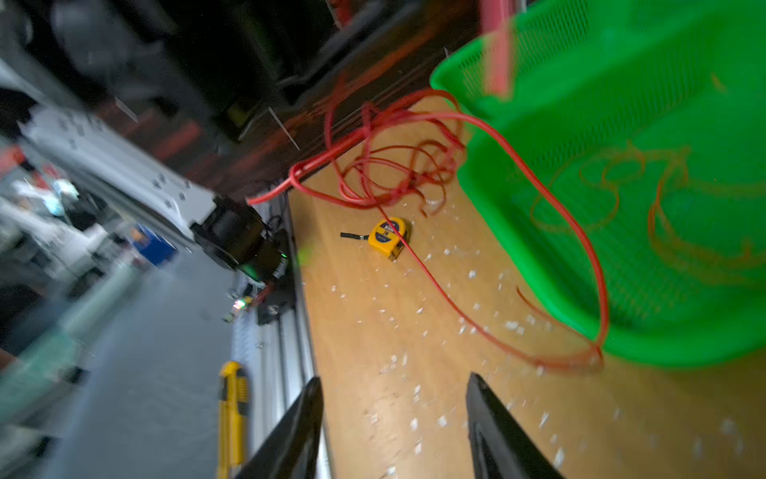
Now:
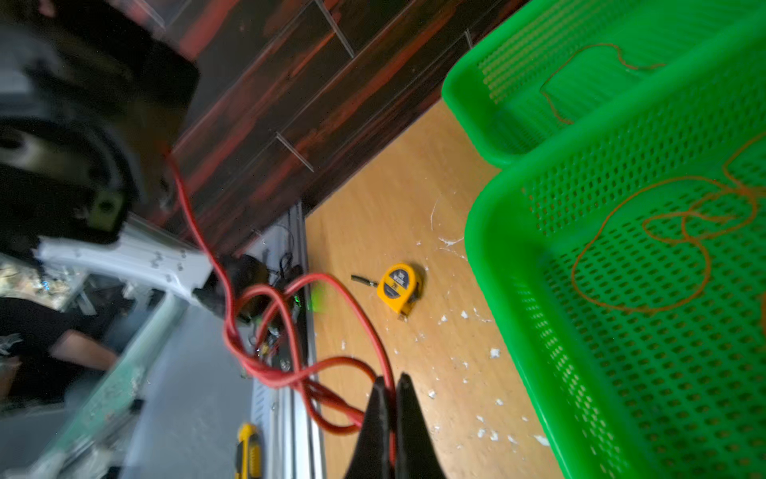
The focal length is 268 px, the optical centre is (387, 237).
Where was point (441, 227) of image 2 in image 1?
[425, 192]
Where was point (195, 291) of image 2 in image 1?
[193, 226]
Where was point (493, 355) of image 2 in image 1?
[471, 275]
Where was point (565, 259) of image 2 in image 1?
[523, 204]
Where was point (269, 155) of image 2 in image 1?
[259, 125]
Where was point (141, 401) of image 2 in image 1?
[83, 372]
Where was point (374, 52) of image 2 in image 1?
[368, 49]
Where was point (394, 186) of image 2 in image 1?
[381, 163]
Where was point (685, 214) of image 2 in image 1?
[604, 170]
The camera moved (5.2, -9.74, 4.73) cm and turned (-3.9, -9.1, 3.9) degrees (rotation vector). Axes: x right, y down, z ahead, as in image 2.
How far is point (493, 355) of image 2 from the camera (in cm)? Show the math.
Same point in image 1: (471, 275)
Lens distortion: small, but non-square pixels can throw off triangulation
Estimated depth ≈ 27.1 cm
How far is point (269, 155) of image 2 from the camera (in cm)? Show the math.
Same point in image 1: (259, 125)
Lens distortion: small, but non-square pixels can throw off triangulation
Estimated depth ≈ 62.9 cm
